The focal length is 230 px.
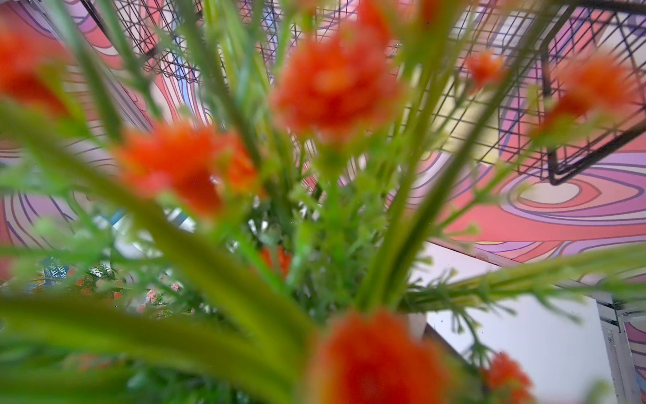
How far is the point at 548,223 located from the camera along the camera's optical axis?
0.399 metres

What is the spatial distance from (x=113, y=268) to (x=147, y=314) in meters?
0.038

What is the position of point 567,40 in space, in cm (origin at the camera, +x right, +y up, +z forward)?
(26.0, 15.2, 23.0)

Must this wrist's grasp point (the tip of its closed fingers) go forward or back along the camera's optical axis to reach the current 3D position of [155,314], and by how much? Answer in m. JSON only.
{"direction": "back", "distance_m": 0.052}

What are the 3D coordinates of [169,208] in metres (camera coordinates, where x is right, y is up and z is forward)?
(-0.031, -0.001, 0.050)

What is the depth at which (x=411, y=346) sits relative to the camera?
6.6 centimetres

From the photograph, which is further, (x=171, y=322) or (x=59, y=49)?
(x=59, y=49)

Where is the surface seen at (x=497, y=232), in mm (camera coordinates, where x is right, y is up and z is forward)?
(378, -58, 459)

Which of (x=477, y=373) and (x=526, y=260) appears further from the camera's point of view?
(x=526, y=260)

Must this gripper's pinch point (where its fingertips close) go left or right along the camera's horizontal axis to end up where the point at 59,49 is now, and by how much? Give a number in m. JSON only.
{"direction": "left", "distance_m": 0.514}

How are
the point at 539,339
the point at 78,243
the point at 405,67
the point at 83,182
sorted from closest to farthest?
the point at 83,182
the point at 405,67
the point at 78,243
the point at 539,339

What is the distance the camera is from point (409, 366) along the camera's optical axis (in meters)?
0.063

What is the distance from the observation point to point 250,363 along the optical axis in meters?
0.061

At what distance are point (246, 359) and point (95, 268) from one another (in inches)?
2.88

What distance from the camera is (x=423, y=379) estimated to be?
6.1 centimetres

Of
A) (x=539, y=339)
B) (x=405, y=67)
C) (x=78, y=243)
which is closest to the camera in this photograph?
(x=405, y=67)

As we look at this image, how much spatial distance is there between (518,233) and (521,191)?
0.382ft

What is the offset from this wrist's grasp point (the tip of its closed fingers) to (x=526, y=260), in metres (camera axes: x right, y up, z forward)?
(0.460, -0.067, 0.389)

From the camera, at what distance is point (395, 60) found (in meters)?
0.060

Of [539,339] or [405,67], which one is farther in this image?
[539,339]

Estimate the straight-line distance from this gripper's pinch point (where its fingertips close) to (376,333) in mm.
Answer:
37

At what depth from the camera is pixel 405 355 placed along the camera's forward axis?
2.53 inches

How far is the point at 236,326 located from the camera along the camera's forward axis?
0.067m

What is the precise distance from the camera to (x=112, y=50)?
492mm

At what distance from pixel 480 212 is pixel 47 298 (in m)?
0.551

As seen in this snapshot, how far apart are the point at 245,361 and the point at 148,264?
36 millimetres
